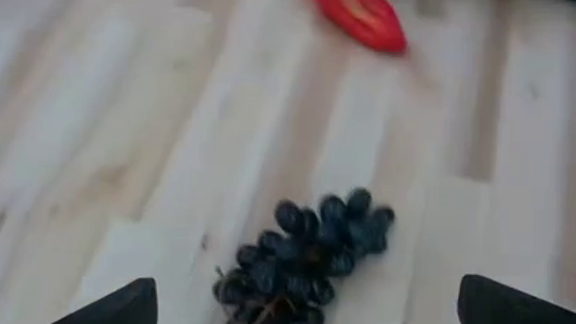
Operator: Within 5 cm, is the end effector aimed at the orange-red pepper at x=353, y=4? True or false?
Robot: False
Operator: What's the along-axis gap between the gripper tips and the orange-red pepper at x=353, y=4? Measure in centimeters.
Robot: 33.0
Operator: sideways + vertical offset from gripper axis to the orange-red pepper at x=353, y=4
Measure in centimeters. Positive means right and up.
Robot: (6.3, 9.6)
